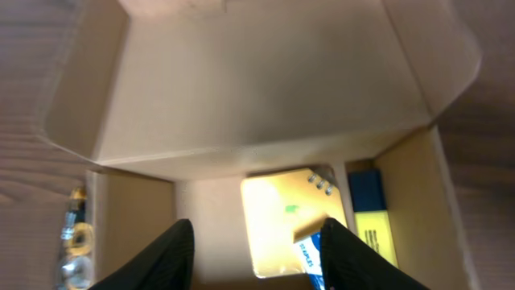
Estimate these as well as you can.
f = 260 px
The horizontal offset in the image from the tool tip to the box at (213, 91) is 1.0 in left.
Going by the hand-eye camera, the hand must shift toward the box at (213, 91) up.
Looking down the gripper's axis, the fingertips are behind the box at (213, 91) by 3.6 in.
